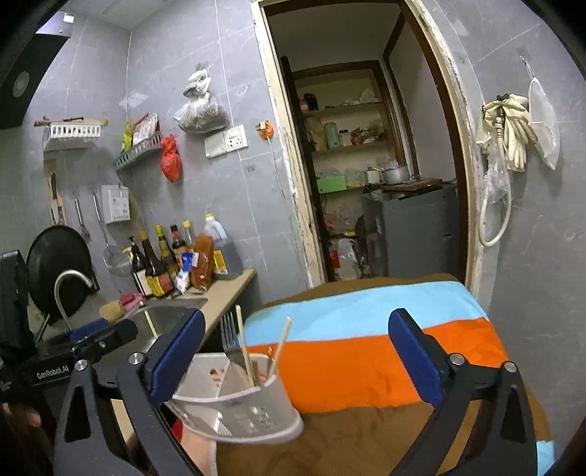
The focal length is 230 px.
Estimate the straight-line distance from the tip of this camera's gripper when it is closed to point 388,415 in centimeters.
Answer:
24.1

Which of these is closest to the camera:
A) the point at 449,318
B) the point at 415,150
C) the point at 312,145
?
the point at 449,318

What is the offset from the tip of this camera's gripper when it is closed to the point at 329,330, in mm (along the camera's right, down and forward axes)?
(67, 127, 290)

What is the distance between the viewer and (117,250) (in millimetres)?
736

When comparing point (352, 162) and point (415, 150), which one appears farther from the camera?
point (352, 162)

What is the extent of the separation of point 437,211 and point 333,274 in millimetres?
916

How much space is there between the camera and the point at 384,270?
1.296 m

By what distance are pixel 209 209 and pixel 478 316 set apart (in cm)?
92.8

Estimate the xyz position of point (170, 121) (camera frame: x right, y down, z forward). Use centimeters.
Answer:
(-53.2, -53.5, 74.6)

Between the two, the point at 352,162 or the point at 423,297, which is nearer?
the point at 423,297

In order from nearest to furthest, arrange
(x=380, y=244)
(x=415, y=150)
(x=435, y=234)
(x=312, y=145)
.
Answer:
(x=435, y=234) < (x=380, y=244) < (x=415, y=150) < (x=312, y=145)

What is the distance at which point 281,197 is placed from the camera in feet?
2.601

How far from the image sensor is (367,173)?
1.813 m

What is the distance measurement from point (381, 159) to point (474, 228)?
1410mm

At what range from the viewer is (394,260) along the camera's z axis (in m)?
1.158

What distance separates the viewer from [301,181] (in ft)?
2.575

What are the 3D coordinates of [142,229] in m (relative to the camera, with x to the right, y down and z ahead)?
(-0.721, -0.081, 0.885)

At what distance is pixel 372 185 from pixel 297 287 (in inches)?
52.95

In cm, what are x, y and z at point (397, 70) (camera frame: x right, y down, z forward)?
(82.5, -142.7, 125.6)

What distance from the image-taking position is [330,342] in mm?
386

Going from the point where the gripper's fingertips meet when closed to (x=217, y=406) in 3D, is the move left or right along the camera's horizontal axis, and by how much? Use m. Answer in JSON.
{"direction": "left", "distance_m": 0.083}

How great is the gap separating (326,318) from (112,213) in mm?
874

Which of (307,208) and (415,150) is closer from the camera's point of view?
(307,208)

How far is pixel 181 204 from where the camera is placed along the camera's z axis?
85.4 cm

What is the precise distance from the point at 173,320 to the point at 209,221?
392mm

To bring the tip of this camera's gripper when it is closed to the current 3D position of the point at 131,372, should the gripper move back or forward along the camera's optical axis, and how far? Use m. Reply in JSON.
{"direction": "back", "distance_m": 0.075}

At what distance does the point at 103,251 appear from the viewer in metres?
0.665
